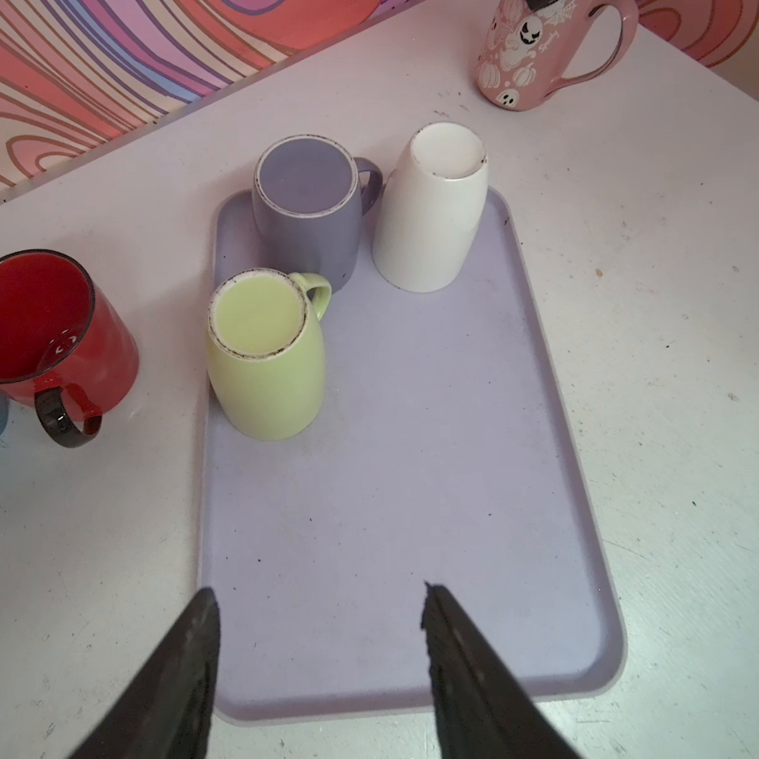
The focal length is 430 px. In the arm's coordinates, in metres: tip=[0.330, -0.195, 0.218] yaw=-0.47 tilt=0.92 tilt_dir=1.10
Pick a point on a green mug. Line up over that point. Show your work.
Green mug: pixel (265, 359)
Going straight down, the gripper lands at: (315, 602)
Gap right in the picture ≈ -0.028 m
Gap up in the picture ≈ 0.112 m
Picture right, in the arm's axes = (cos(yaw), sin(yaw)) = (cos(-0.47), sin(-0.47)) = (0.892, -0.453)
Picture up, in the arm's axes = (-sin(yaw), cos(yaw)) = (0.453, 0.892)
Move = gap right × picture right + gap up × picture up = -0.028 × (0.892, -0.453) + 0.112 × (0.453, 0.892) = (0.026, 0.113) m
New position = tip + move = (0.330, -0.195) + (0.026, 0.113) = (0.356, -0.082) m
Distance to move = √(0.026² + 0.113²) = 0.116 m
Lined up before the move (within 0.02 m)? 0.116 ≥ 0.02, so no
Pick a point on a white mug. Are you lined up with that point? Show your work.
White mug: pixel (434, 196)
Going straight down, the gripper lands at: (315, 602)
Gap right in the picture ≈ 0.079 m
Gap up in the picture ≈ 0.232 m
Picture right, in the arm's axes = (cos(yaw), sin(yaw)) = (cos(-0.47), sin(-0.47)) = (0.892, -0.453)
Picture up, in the arm's axes = (-sin(yaw), cos(yaw)) = (0.453, 0.892)
Move = gap right × picture right + gap up × picture up = 0.079 × (0.892, -0.453) + 0.232 × (0.453, 0.892) = (0.176, 0.171) m
New position = tip + move = (0.330, -0.195) + (0.176, 0.171) = (0.506, -0.024) m
Distance to move = √(0.176² + 0.171²) = 0.245 m
Lined up (within 0.02 m)? 0.245 ≥ 0.02, so no
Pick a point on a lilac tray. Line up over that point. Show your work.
Lilac tray: pixel (430, 483)
Going straight down, the gripper lands at: (315, 602)
Gap right in the picture ≈ 0.082 m
Gap up in the picture ≈ 0.072 m
Picture right, in the arm's axes = (cos(yaw), sin(yaw)) = (cos(-0.47), sin(-0.47)) = (0.892, -0.453)
Picture up, in the arm's axes = (-sin(yaw), cos(yaw)) = (0.453, 0.892)
Move = gap right × picture right + gap up × picture up = 0.082 × (0.892, -0.453) + 0.072 × (0.453, 0.892) = (0.106, 0.027) m
New position = tip + move = (0.330, -0.195) + (0.106, 0.027) = (0.436, -0.168) m
Distance to move = √(0.106² + 0.027²) = 0.109 m
Lined up before the move (within 0.02 m)? 0.109 ≥ 0.02, so no
